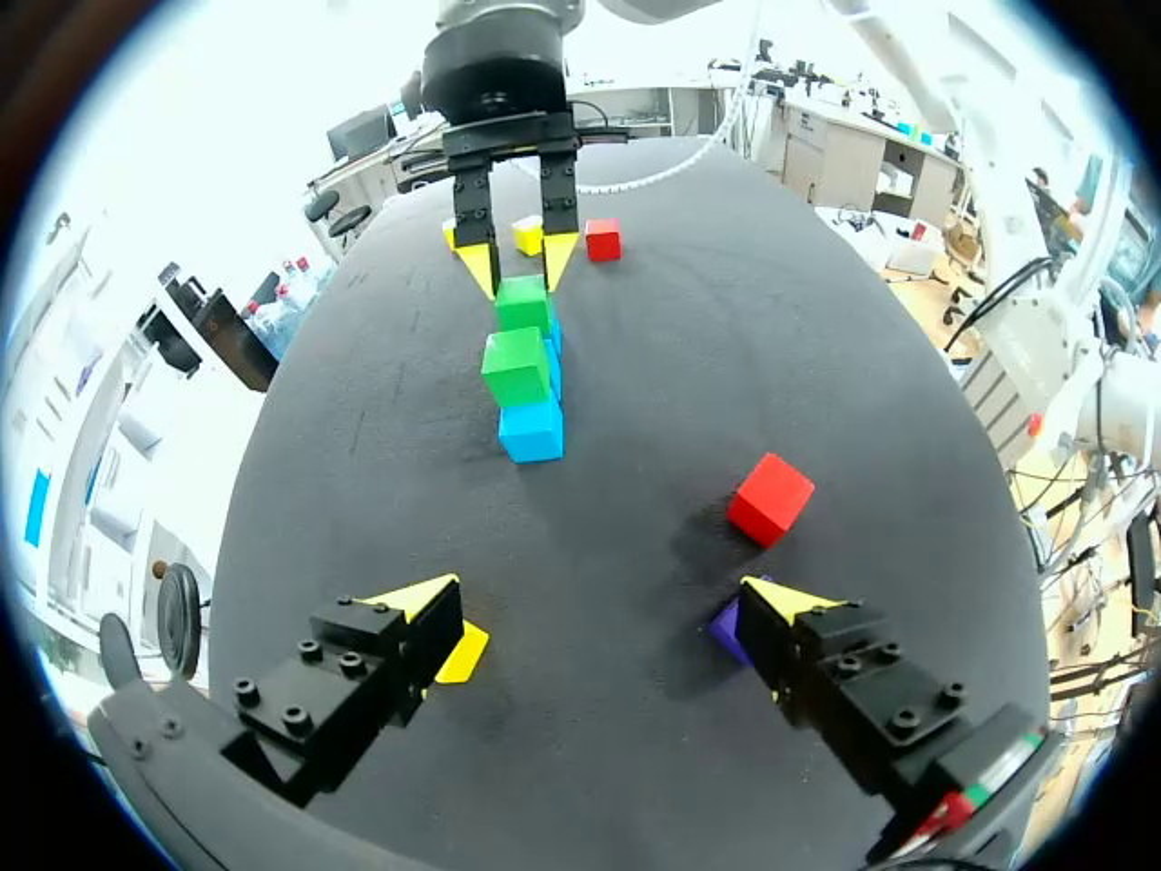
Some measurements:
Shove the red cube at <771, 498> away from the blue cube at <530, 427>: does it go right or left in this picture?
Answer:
right
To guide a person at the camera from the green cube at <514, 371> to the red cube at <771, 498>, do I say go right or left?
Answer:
right
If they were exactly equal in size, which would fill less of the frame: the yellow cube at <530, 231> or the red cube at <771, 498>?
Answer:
the yellow cube
